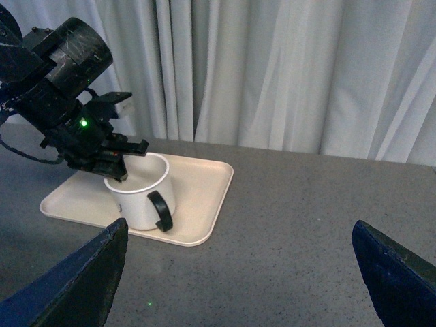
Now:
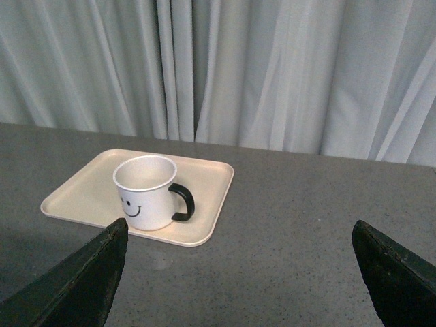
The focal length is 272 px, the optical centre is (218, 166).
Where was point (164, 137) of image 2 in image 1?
[164, 136]
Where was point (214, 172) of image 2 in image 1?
[214, 171]
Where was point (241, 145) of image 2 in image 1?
[241, 144]
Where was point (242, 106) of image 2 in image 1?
[241, 105]
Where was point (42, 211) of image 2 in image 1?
[41, 211]
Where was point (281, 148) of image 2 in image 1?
[280, 148]
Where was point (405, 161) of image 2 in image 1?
[404, 161]
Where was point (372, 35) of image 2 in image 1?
[371, 34]
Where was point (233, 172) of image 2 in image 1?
[232, 171]
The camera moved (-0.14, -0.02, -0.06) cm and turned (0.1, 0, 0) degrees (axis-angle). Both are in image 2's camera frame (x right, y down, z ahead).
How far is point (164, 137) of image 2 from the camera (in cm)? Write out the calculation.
In image 1: (164, 136)
Lens distortion: small
Without the rotation = (164, 136) rotated by (-0.1, 0, 0) degrees = (164, 136)
Disparity in y = 136 - 137 = -1 px, too small to triangulate
Estimated depth: about 70.8 cm
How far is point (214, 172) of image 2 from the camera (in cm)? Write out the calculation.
In image 1: (214, 171)
Lens distortion: small
Without the rotation = (214, 171) rotated by (-0.1, 0, 0) degrees = (214, 171)
Disparity in y = 171 - 172 = -1 px, too small to triangulate
Estimated depth: about 57.0 cm
